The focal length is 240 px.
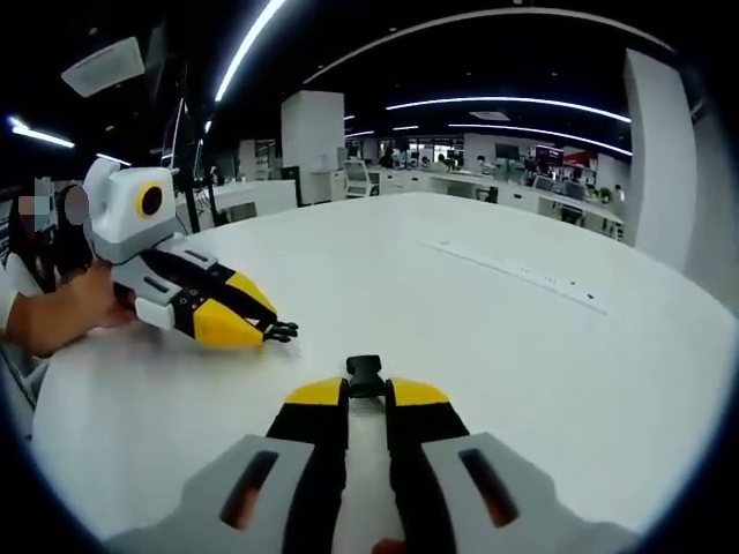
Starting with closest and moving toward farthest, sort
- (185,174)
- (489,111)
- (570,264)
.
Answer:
(570,264) < (185,174) < (489,111)

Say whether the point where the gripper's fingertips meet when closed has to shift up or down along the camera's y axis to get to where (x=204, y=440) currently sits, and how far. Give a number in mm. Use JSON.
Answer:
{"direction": "down", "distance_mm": 37}

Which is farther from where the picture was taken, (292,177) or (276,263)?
(292,177)

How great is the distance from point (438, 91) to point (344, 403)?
18.008 ft

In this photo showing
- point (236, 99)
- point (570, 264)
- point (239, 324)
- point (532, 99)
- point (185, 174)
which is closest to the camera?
point (239, 324)

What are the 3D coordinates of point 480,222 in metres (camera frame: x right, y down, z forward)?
(0.251, -0.124, 0.502)

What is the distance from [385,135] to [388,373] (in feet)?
20.489

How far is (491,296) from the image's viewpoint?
0.732 ft

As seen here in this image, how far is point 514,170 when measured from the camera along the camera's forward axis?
3857 millimetres

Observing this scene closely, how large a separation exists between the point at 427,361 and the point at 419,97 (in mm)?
5613

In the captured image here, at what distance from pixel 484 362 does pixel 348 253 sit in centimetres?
23.2

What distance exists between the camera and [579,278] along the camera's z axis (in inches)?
9.77

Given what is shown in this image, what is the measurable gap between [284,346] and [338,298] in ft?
0.252

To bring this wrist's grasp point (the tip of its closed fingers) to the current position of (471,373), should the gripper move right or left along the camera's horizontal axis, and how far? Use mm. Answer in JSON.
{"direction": "right", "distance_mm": 55}

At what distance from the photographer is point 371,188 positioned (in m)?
3.138

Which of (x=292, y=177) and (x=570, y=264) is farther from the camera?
(x=292, y=177)

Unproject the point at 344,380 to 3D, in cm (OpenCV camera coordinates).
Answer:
(-1.3, 5.2, 11.6)

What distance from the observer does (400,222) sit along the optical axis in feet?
1.576

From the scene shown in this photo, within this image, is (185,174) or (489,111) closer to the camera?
(185,174)

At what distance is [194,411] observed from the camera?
106 millimetres

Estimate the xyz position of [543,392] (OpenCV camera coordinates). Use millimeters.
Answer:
(112, 75, 115)

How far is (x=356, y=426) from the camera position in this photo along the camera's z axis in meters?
0.112

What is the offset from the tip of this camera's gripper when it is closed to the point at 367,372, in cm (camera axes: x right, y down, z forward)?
(-1.2, 0.0, 0.6)

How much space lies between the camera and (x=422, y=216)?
532 mm

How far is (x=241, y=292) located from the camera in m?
0.168

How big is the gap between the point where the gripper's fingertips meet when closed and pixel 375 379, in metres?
0.008

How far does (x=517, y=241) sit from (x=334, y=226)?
34.8 cm
